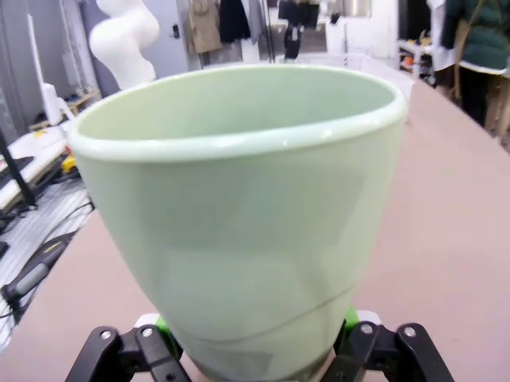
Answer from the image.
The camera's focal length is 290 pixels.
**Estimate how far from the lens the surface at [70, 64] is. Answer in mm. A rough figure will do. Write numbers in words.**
two thousand six hundred eighteen millimetres

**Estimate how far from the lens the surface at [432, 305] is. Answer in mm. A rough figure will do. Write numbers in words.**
one hundred seventy-eight millimetres

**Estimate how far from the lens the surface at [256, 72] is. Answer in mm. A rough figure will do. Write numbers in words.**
one hundred three millimetres

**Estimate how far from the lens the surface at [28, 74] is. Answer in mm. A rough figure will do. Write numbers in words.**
two thousand twenty-five millimetres

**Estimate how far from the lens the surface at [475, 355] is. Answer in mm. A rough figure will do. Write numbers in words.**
one hundred thirty-six millimetres

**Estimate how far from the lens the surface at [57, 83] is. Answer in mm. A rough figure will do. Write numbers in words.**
two thousand five hundred twenty-six millimetres

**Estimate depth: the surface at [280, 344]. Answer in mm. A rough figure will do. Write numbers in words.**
seventy-five millimetres

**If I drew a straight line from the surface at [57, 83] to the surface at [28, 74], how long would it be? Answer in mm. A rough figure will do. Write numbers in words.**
five hundred six millimetres

